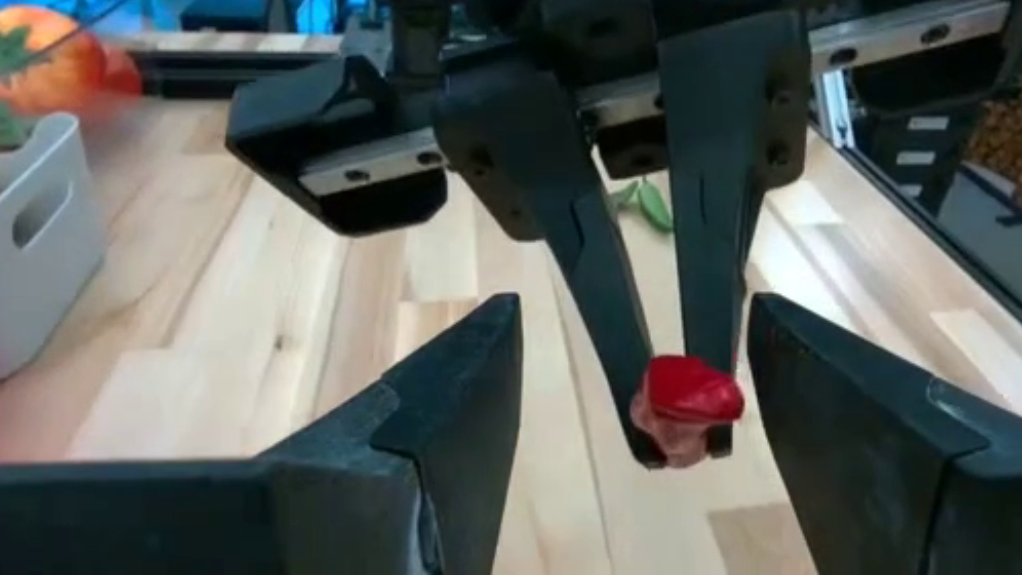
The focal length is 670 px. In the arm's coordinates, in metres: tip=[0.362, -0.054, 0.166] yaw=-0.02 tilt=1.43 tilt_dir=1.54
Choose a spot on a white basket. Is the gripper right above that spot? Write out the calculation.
White basket: at (19, 259)
Where the gripper would land: (627, 388)
Gap right in the picture ≈ -0.255 m
Gap up in the picture ≈ 0.164 m
Picture right, in the arm's axes = (cos(yaw), sin(yaw)) = (cos(-0.02), sin(-0.02)) = (1.000, -0.020)
Picture up, in the arm's axes = (-sin(yaw), cos(yaw)) = (0.020, 1.000)
Move = gap right × picture right + gap up × picture up = -0.255 × (1.000, -0.020) + 0.164 × (0.020, 1.000) = (-0.252, 0.169) m
New position = tip + move = (0.362, -0.054) + (-0.252, 0.169) = (0.110, 0.115) m
Distance to move = √((-0.252)² + 0.169²) = 0.303 m
Lined up (within 0.02 m)? 0.303 ≥ 0.02, so no
